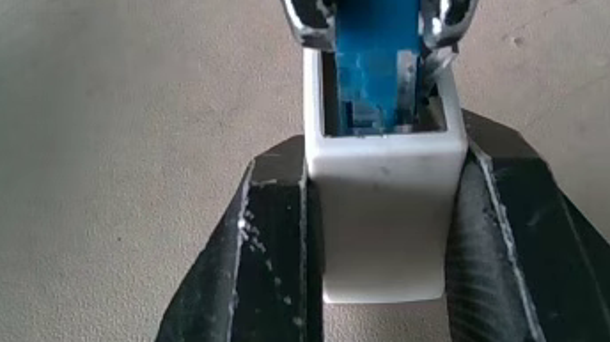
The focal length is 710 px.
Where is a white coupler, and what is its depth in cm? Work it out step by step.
Pixel: (378, 225)
Opposite edges: (309, 176), (458, 176)
Size in pixels = 458 - 309 = 149 px
Real size: about 1.7 cm
Depth = focal length * real size / size in pixels = 710 * 1.7 / 149 = 8.1 cm
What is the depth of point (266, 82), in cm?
13.2
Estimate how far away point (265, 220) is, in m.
0.071
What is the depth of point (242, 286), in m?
0.065
